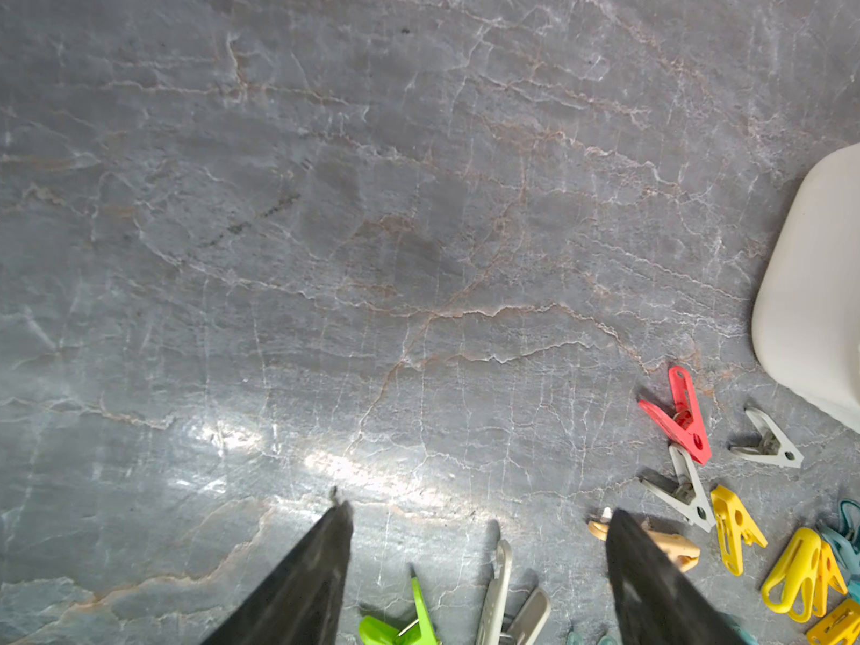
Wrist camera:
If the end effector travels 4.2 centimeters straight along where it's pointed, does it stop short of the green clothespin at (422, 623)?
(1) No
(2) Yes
(1) No
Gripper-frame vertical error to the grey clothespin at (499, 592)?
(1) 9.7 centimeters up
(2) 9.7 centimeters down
(2) 9.7 centimeters down
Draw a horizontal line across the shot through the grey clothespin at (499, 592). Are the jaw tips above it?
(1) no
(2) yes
(2) yes
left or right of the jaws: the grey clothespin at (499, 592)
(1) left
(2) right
(2) right
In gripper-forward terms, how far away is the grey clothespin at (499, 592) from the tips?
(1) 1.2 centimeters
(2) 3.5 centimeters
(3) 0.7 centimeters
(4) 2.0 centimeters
(2) 3.5 centimeters
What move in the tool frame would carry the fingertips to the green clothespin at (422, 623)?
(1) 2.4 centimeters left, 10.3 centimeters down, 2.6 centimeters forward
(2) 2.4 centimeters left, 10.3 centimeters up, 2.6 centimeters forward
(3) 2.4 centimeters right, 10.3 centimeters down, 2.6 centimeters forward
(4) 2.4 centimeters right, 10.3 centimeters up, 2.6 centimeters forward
(1) 2.4 centimeters left, 10.3 centimeters down, 2.6 centimeters forward
